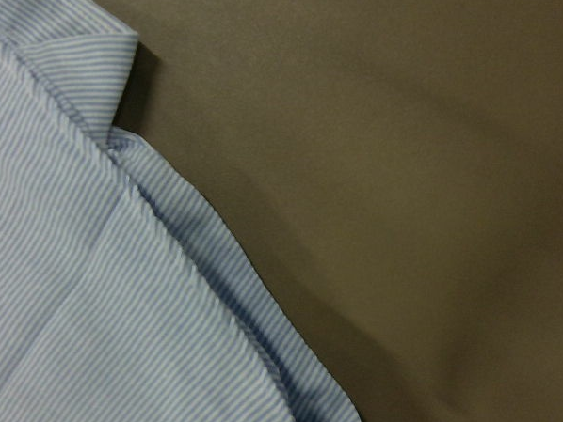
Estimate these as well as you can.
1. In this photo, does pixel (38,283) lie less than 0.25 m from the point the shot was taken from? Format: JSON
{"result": true}
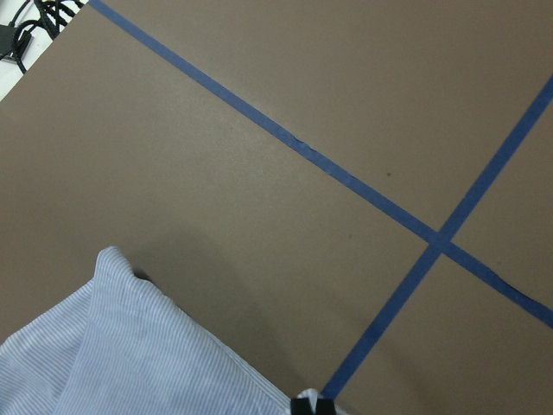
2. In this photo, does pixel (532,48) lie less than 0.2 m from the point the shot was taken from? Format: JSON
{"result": false}
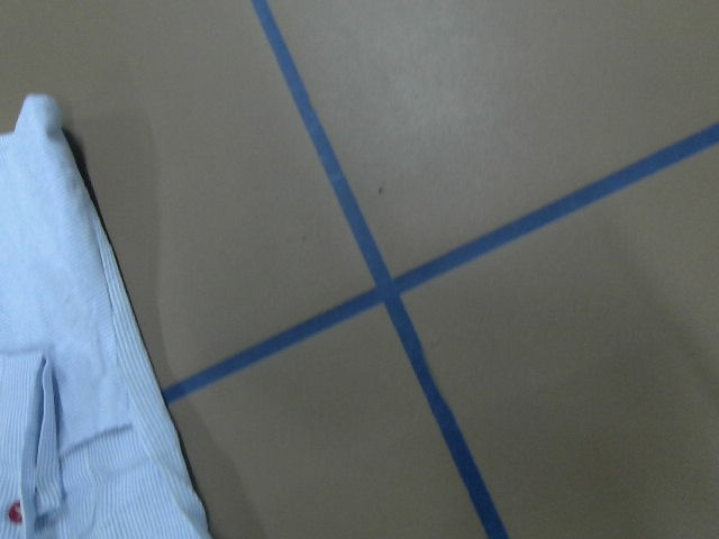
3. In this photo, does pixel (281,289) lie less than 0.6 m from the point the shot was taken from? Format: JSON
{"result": true}
